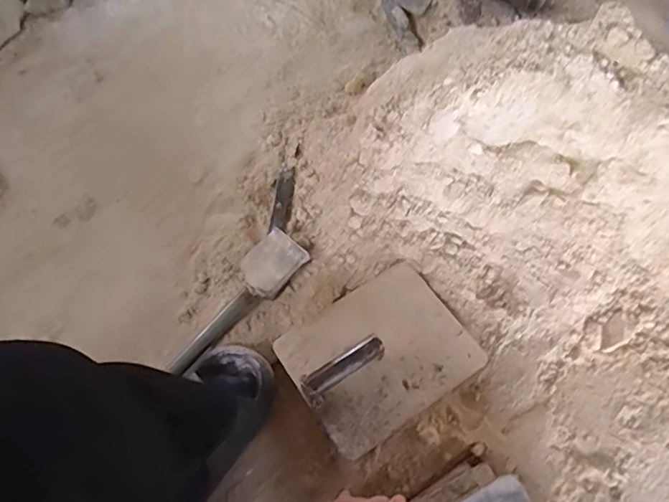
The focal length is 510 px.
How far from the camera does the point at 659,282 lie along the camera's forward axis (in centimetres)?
62.1

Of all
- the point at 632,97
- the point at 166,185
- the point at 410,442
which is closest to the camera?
the point at 632,97

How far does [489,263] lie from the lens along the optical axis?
2.130ft

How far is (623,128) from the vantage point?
0.533 meters

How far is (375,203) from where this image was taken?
0.648 m

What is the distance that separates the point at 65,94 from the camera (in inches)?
30.95

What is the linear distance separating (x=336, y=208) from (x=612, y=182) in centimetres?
32.2

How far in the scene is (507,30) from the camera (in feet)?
1.851

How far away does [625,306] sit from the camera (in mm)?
636

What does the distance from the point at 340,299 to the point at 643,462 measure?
399 mm

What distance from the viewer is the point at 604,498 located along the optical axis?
57.0cm

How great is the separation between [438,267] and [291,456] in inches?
11.47

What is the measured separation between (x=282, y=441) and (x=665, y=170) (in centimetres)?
52.7

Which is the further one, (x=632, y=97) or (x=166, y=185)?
(x=166, y=185)

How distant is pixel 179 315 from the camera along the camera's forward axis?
65.9cm

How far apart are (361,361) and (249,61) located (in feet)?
1.694

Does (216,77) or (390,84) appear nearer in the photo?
(390,84)

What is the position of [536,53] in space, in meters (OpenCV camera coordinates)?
(0.213, -0.208, 0.535)

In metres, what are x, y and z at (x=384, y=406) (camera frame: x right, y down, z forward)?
(0.057, 0.178, 0.582)

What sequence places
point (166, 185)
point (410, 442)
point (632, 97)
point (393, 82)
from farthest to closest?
point (166, 185) > point (393, 82) > point (410, 442) > point (632, 97)

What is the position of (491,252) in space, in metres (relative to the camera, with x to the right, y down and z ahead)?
(0.199, 0.001, 0.644)

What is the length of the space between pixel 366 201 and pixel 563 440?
363 millimetres
